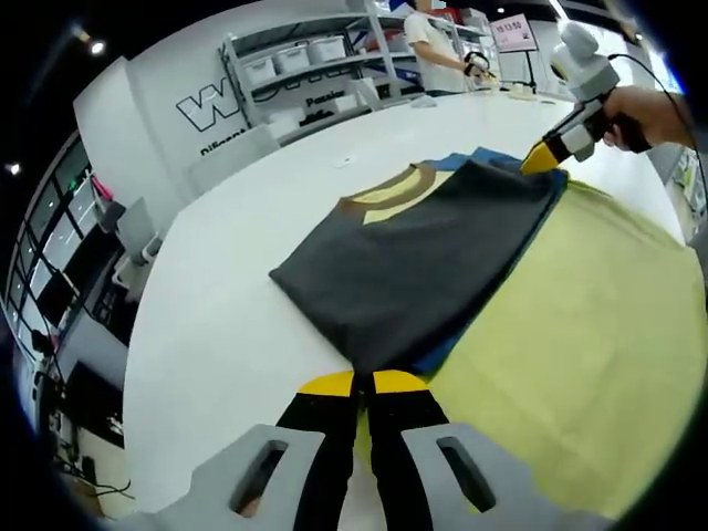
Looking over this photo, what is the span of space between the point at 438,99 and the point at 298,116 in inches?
55.43

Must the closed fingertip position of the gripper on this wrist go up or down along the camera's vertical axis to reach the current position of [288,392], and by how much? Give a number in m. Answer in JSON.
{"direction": "down", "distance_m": 0.029}

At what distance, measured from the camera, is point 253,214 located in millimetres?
363

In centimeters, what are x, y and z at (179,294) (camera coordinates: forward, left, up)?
(25.5, 25.0, -4.2)

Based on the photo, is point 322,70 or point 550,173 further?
point 322,70

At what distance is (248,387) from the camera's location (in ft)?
0.44

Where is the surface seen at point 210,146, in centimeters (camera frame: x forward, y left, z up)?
(183.3, 152.6, 121.8)

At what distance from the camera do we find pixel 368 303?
5.89 inches

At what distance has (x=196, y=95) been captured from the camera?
146.2 cm

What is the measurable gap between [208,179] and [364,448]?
1.05 metres

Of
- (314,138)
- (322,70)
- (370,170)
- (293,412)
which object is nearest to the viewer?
(293,412)

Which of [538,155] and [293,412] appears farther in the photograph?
[538,155]

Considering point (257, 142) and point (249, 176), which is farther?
point (257, 142)

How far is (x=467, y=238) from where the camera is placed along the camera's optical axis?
0.564 ft

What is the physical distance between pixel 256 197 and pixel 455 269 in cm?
41.5

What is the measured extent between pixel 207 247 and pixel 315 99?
267.5 cm

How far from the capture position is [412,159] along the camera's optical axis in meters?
0.34

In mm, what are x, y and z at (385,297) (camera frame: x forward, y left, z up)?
(151, -17, -21)

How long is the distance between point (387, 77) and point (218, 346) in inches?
132.18

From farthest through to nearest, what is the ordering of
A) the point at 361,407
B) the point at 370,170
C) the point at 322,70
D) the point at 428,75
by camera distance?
the point at 322,70 → the point at 428,75 → the point at 370,170 → the point at 361,407

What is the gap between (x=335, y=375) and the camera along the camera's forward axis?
0.319 ft

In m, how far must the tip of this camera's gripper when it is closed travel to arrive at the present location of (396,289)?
0.05

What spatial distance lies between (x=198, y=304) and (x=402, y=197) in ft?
0.87

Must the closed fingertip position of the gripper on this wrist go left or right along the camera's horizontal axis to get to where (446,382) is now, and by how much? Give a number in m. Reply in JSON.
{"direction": "right", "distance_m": 0.048}

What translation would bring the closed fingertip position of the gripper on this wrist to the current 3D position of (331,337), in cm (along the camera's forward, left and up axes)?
(1.7, 1.5, 0.5)

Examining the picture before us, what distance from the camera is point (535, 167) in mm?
186

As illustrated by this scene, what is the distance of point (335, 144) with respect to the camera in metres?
0.58
